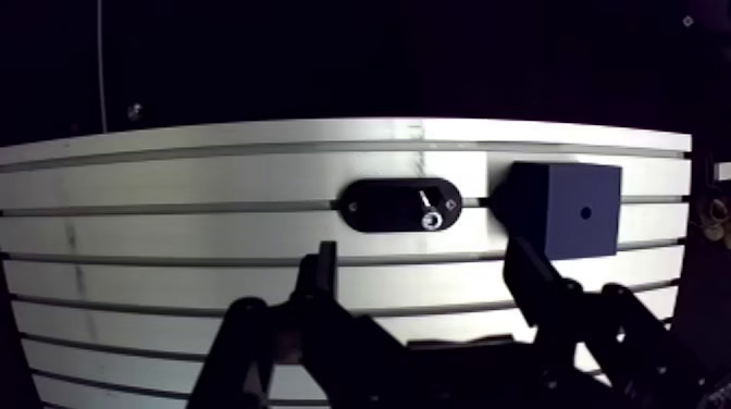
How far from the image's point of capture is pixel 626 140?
0.354 meters

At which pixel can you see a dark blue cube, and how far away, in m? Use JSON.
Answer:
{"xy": [565, 209], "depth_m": 0.292}

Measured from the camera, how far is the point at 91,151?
0.346m

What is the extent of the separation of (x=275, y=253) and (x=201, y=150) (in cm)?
11.4

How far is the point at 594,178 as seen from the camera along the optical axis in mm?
289

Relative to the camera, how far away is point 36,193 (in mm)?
349

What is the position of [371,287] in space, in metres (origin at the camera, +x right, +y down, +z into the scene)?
(0.019, 0.071, 0.369)

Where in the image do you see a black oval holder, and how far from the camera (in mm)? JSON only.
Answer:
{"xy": [400, 205], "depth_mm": 346}

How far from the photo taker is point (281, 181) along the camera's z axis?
0.354 meters

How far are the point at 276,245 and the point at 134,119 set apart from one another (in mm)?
180

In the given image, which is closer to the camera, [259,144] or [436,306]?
[259,144]

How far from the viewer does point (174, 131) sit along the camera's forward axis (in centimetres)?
34.6

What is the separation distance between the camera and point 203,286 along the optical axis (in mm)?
367

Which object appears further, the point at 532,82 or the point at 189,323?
the point at 189,323

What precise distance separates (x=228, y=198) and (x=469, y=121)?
22.0cm

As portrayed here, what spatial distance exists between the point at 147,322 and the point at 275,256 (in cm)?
15.5

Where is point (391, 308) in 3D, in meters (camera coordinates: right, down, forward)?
(0.038, 0.092, 0.378)

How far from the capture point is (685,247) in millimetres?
387
